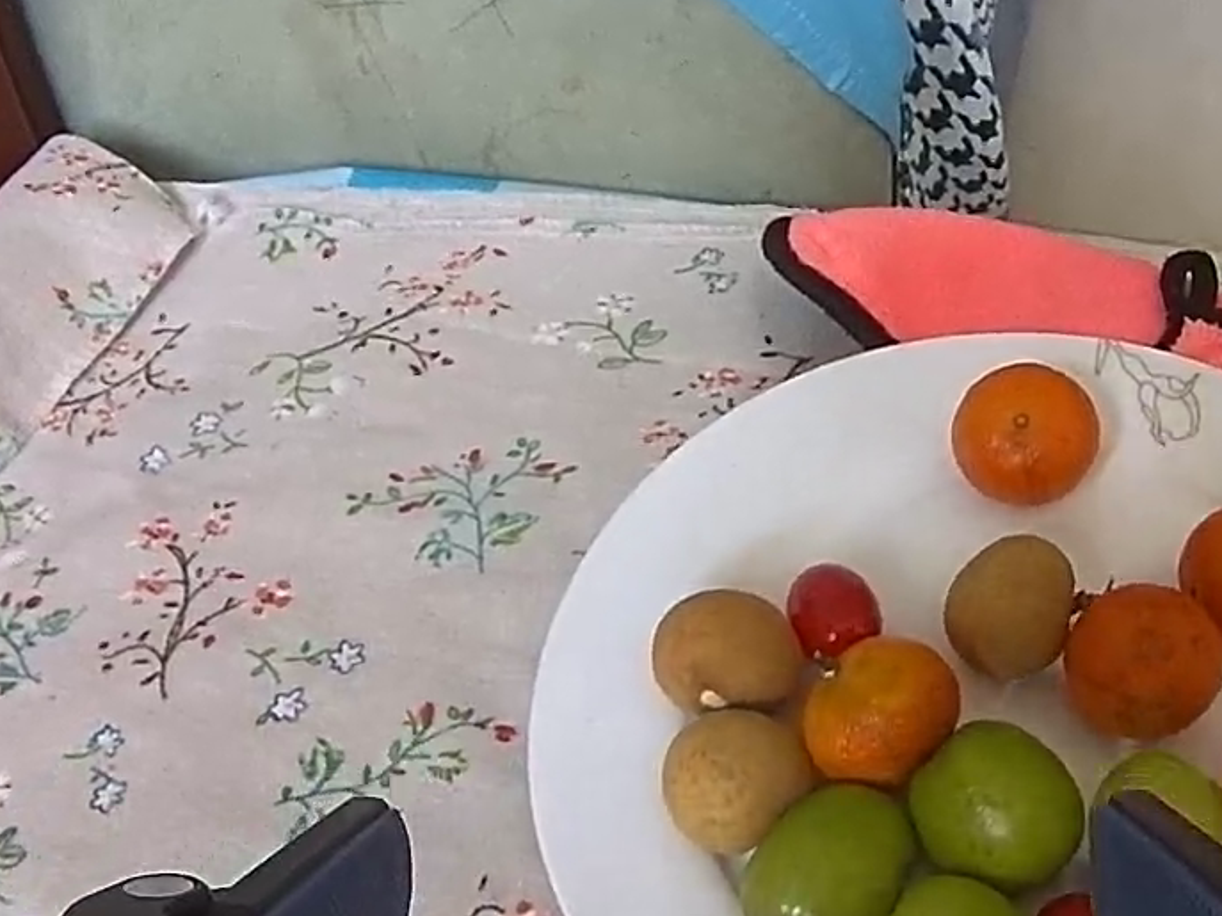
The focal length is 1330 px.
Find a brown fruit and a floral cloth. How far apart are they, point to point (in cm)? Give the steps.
Brown fruit: at (1004, 614), depth ≈ 26.4 cm
Floral cloth: at (194, 516), depth ≈ 33.3 cm
Difference in the image plane ≈ 20.0 cm
Depth difference = 33.3 − 26.4 = 6.9 cm
Straight-line distance = √(difference in the image plane² + depth difference²) = √(20.0² + 6.9²) = 21.2 cm
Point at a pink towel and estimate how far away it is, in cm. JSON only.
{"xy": [895, 276], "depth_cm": 34.3}
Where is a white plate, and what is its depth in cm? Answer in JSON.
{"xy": [826, 468], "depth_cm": 31.2}
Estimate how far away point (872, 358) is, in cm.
32.6
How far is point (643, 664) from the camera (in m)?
0.28
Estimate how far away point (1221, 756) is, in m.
0.26
